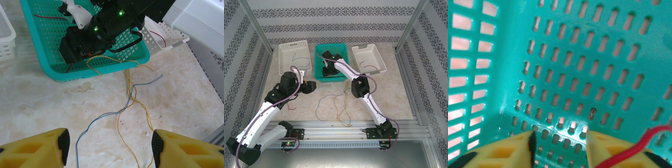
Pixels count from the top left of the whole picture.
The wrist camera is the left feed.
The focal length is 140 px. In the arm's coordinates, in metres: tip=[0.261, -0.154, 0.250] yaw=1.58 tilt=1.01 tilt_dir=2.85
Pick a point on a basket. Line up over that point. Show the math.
Basket: pixel (41, 52)
Going straight down, the gripper lands at: (61, 150)
Offset right in the picture ≈ -0.073 m
Offset up in the picture ≈ 0.148 m
Picture right, in the arm's axes = (cos(yaw), sin(yaw)) = (cos(1.58), sin(1.58)) = (-0.009, 1.000)
Picture up, in the arm's axes = (-sin(yaw), cos(yaw)) = (-1.000, -0.009)
Move = offset right · picture right + offset up · picture up = -0.073 · (-0.009, 1.000) + 0.148 · (-1.000, -0.009) = (-0.147, -0.074) m
Goal = tip + move = (0.261, -0.154) + (-0.147, -0.074) = (0.114, -0.228) m
Distance to move = √((-0.147)² + (-0.074)²) = 0.165 m
Lined up already (within 0.02 m)? 0.165 ≥ 0.02, so no
